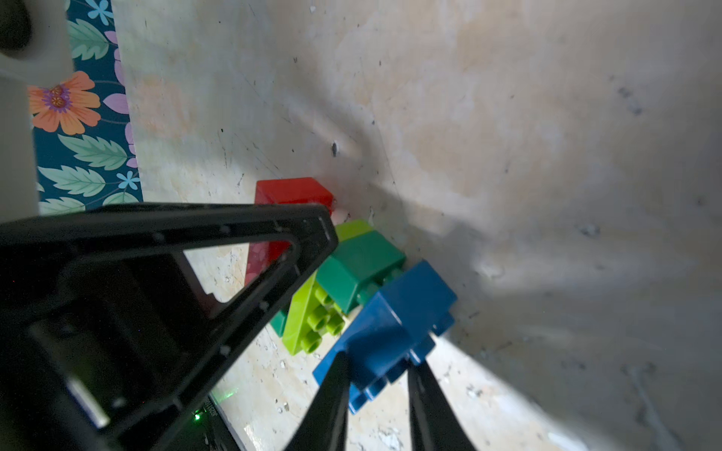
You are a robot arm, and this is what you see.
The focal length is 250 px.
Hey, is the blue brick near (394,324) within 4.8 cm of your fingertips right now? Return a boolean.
true
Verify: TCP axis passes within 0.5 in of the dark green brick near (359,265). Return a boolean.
false
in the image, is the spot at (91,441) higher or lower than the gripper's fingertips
lower
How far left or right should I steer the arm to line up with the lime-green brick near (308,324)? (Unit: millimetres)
left 28 mm
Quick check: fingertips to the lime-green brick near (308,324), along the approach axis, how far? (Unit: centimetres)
1.5 cm
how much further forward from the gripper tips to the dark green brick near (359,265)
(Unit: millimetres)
15 mm
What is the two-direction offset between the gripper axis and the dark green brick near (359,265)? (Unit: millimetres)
left 6 mm, then up 31 mm
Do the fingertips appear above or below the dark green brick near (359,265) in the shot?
below
